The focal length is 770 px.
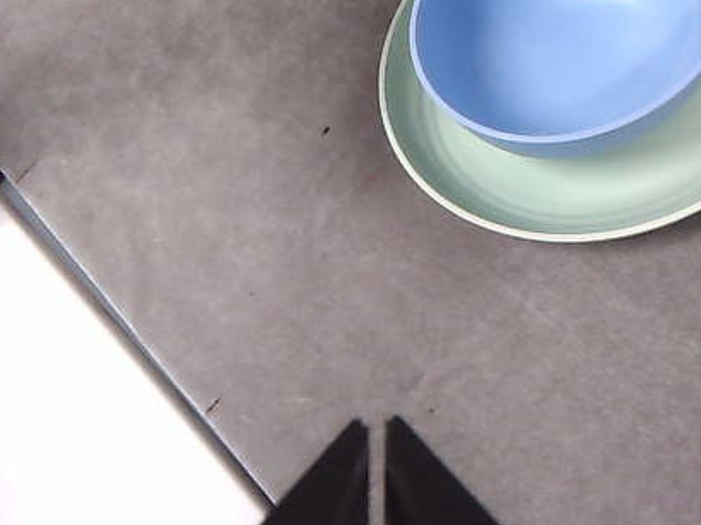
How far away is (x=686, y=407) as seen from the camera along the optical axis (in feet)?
0.999

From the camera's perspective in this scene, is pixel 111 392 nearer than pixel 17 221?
Yes

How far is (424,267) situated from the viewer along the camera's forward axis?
0.373 m

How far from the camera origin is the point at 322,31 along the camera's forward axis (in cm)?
45.2

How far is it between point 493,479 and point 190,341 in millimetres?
175

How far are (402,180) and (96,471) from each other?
216 millimetres

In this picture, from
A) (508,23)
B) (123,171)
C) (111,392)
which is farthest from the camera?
(123,171)

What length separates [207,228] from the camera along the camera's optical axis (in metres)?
0.432

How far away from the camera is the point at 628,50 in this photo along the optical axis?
0.359 meters

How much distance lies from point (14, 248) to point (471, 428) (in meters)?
0.306

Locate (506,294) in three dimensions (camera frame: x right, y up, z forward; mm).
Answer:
(72, -15, 352)

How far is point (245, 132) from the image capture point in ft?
1.466

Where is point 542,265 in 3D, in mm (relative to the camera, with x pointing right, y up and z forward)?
(88, -2, 350)

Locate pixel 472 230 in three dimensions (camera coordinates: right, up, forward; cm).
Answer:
(5.9, 1.6, 37.1)

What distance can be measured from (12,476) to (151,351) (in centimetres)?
9.8

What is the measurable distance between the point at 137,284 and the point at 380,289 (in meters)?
0.147

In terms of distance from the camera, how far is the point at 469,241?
36.9cm

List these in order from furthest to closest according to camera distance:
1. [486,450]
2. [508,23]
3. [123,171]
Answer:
[123,171] → [508,23] → [486,450]

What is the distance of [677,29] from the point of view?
342 mm

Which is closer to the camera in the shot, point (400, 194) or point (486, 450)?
point (486, 450)

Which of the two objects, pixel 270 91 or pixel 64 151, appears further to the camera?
pixel 64 151

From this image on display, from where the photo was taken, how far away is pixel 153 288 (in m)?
0.432

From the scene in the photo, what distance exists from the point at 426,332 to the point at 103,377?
180 mm
